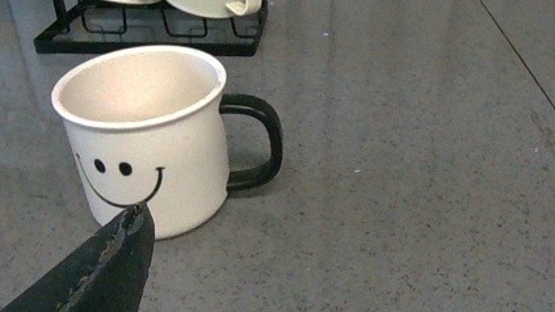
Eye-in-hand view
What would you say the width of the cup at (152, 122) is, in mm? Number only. 109
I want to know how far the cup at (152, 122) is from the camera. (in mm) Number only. 262
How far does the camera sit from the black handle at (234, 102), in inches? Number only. 12
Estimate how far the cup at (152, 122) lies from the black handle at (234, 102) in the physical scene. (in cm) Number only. 5
